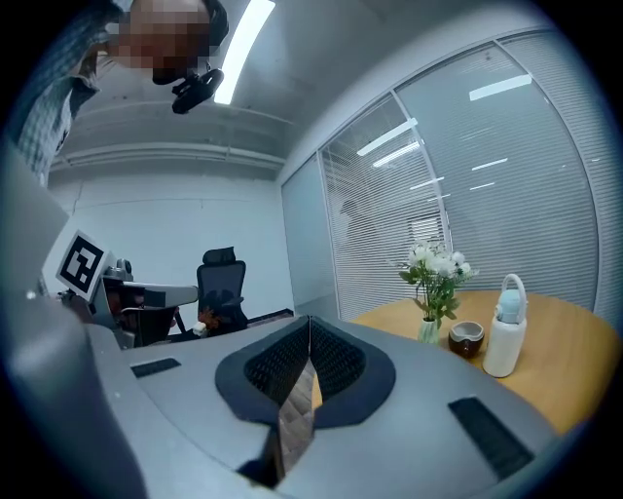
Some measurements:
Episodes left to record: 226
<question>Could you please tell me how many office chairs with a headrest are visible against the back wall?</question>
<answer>One</answer>
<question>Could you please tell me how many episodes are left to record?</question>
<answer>226 episodes</answer>
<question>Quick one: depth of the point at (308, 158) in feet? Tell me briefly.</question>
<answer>It's about 5.9 feet away.</answer>
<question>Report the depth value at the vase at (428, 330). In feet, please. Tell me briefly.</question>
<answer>Close to 0.8 feet.</answer>
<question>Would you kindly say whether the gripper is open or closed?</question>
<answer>It is open</answer>
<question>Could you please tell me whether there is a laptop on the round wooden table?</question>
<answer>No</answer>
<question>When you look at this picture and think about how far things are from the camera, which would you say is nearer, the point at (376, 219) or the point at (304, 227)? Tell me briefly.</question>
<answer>the point at (376, 219)</answer>
